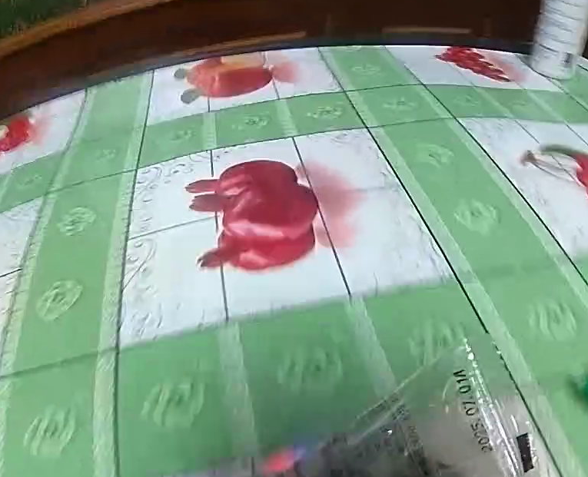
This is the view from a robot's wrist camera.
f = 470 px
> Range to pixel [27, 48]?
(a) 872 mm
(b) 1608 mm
(a)
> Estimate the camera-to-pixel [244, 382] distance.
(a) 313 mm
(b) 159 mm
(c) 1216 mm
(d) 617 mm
(b)
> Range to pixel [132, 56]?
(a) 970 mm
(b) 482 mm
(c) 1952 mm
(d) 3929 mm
(a)
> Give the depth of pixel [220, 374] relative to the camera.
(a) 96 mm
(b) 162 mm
(b)
